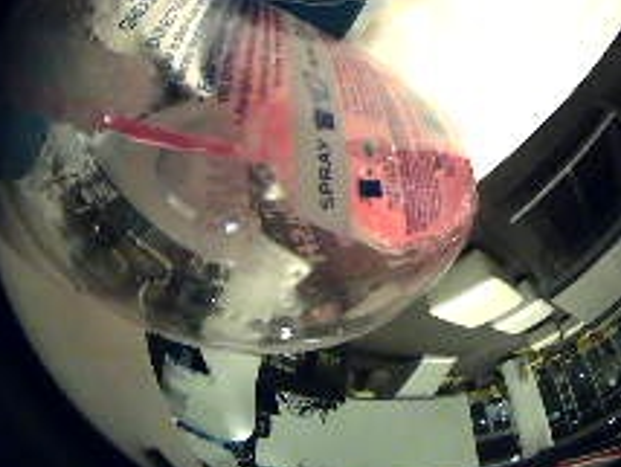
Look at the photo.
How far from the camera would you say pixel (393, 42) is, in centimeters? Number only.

19.2

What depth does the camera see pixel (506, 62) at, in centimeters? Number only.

15.3

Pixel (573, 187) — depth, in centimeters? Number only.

77.8

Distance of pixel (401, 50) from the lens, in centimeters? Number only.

19.6

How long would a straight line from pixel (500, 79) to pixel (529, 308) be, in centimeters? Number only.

211.5

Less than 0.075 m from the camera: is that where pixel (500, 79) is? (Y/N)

N

